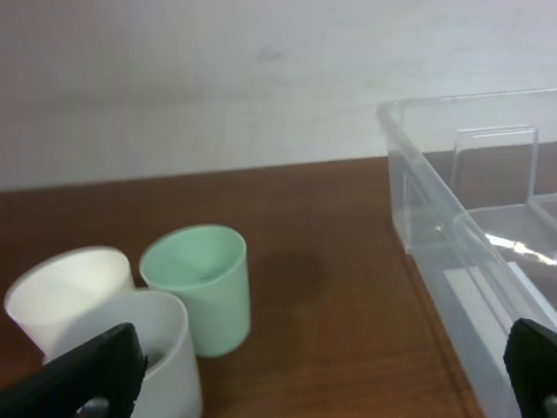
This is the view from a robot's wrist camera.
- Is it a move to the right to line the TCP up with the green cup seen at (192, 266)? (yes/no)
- No.
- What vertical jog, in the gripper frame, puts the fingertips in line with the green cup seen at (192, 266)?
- Down 11.6 centimeters.
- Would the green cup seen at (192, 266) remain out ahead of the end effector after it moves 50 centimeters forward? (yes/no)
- No.
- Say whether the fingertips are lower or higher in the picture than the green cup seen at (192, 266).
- Lower.
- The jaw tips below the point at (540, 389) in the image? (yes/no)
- No.
